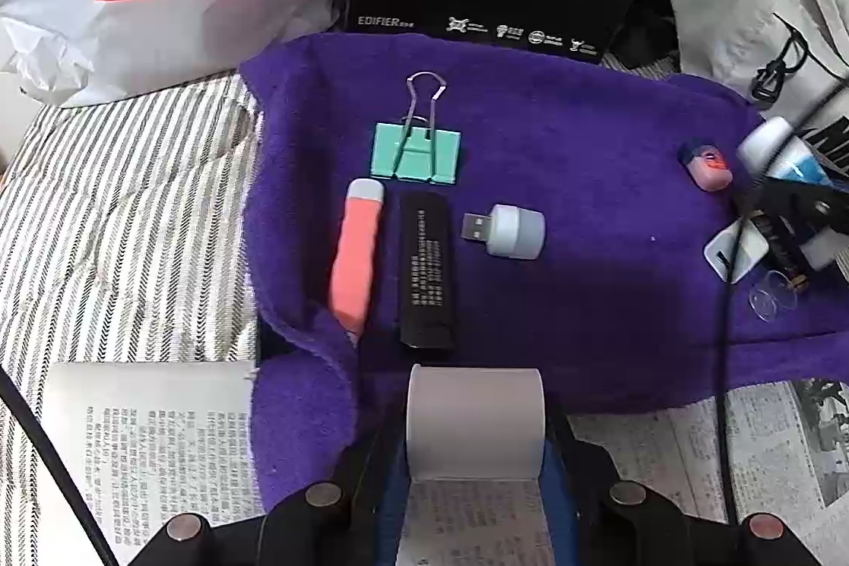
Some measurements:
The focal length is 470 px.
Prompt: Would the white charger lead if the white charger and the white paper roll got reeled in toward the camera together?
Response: no

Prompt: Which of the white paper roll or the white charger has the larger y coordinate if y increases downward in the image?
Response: the white paper roll

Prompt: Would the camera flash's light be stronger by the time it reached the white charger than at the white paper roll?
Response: no

